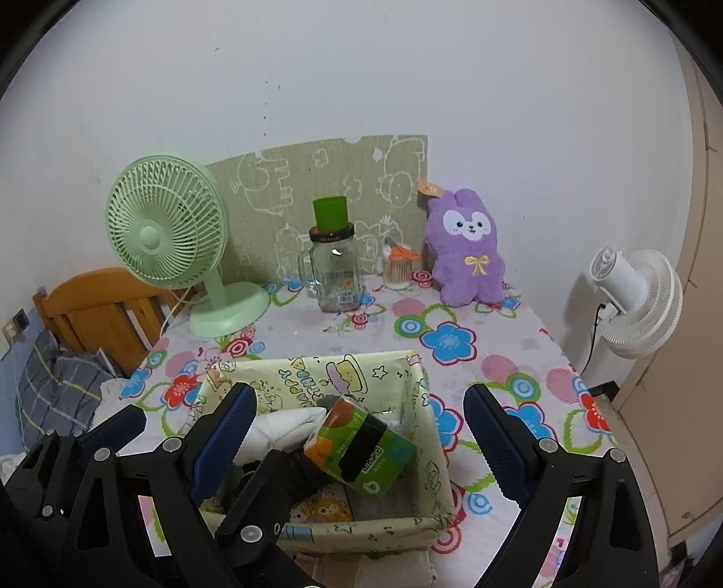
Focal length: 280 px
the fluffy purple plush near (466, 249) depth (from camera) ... 429 mm.
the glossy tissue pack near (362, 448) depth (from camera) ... 186 mm.
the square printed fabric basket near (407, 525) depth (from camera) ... 118 mm.
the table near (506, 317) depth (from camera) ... 414 mm.
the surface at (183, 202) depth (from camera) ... 283 mm.
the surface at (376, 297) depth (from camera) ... 496 mm.
